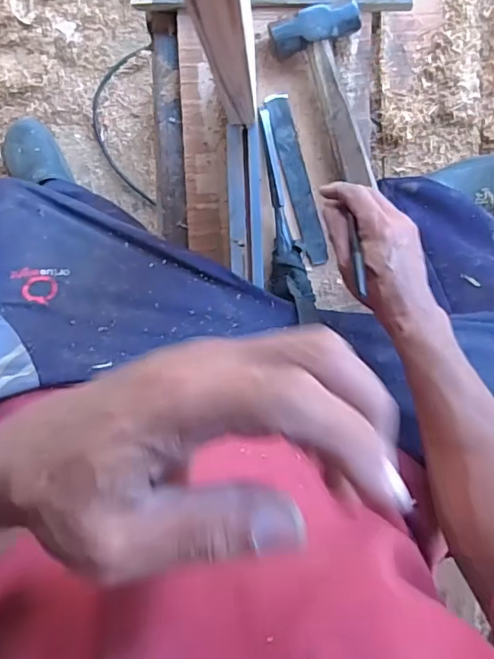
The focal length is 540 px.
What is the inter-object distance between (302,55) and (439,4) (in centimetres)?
52.3

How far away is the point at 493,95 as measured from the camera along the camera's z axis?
3.041 ft

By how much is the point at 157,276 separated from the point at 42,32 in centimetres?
79.7

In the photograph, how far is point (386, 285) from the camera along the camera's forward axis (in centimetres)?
45.1

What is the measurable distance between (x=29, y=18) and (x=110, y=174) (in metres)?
0.36

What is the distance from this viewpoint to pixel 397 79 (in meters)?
0.95

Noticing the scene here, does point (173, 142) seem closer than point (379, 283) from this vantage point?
No

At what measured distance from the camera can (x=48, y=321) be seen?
531 mm

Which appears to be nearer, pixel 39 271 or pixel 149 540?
pixel 149 540

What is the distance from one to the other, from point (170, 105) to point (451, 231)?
1.466 ft

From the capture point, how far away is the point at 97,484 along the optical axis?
7.10 inches

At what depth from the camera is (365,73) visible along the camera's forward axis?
60.7 cm

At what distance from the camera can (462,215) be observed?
0.77m

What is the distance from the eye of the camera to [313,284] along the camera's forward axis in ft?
2.17

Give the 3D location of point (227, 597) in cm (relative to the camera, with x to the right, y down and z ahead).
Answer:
(-0.8, 12.4, 29.0)

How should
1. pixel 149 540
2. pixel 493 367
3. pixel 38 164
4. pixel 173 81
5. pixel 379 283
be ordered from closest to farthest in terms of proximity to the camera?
pixel 149 540 < pixel 379 283 < pixel 493 367 < pixel 173 81 < pixel 38 164

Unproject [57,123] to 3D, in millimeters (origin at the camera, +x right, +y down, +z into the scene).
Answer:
(-398, -438, 1090)

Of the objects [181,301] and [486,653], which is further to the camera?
[181,301]

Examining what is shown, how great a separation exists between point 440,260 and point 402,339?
32.4 cm

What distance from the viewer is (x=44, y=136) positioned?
40.95 inches

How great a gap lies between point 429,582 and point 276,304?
0.27 metres

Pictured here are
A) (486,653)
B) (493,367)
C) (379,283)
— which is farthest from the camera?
(493,367)

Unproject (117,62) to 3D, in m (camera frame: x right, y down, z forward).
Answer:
(-0.272, -0.565, 1.060)
